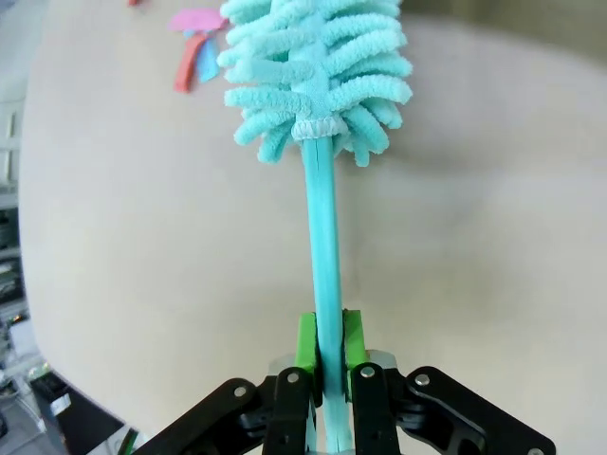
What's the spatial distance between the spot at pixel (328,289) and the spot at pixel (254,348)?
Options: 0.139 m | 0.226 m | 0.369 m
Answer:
0.139 m
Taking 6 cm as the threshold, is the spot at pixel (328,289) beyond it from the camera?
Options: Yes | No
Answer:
Yes
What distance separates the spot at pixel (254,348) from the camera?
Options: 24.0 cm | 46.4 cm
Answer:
24.0 cm
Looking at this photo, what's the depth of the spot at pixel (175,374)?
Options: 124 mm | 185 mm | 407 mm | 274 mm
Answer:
274 mm
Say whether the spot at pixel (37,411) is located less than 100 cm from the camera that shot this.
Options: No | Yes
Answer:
No
